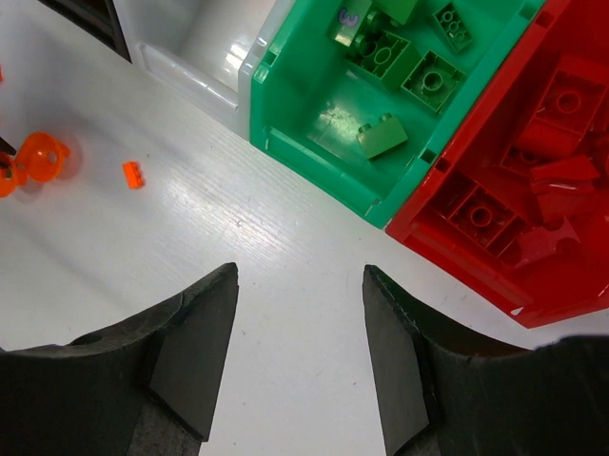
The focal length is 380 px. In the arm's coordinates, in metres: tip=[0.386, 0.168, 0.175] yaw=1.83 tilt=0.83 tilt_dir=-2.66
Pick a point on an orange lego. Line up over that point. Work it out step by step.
Orange lego: at (131, 170)
Spot straight below the gripper: (354, 234)
Offset right in the picture ~ -0.204 m
Offset up in the picture ~ 0.055 m
Picture right, in the arm's axes = (cos(yaw), sin(yaw)) = (cos(1.83), sin(1.83)) = (-0.256, 0.967)
Picture up, in the arm's axes = (-sin(yaw), cos(yaw)) = (-0.967, -0.256)
Move = offset right * picture right + offset up * picture up = -0.204 * (-0.256, 0.967) + 0.055 * (-0.967, -0.256) = (-0.001, -0.211) m
New position = tip + move = (0.386, 0.168) + (-0.001, -0.211) = (0.385, -0.043) m
Length of the move = sqrt((-0.001)**2 + (-0.211)**2) = 0.211 m
Lined up before moving (within 0.02 m)? 0.211 >= 0.02, so no
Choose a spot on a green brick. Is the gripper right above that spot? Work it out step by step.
Green brick: at (377, 140)
Spot straight below the gripper: (354, 234)
Offset right in the picture ~ 0.021 m
Offset up in the picture ~ 0.070 m
Picture right, in the arm's axes = (cos(yaw), sin(yaw)) = (cos(1.83), sin(1.83)) = (-0.256, 0.967)
Picture up, in the arm's axes = (-sin(yaw), cos(yaw)) = (-0.967, -0.256)
Move = offset right * picture right + offset up * picture up = 0.021 * (-0.256, 0.967) + 0.070 * (-0.967, -0.256) = (-0.073, 0.002) m
New position = tip + move = (0.386, 0.168) + (-0.073, 0.002) = (0.313, 0.170) m
Length of the move = sqrt((-0.073)**2 + 0.002**2) = 0.073 m
Lined up (within 0.02 m)? 0.073 >= 0.02, so no
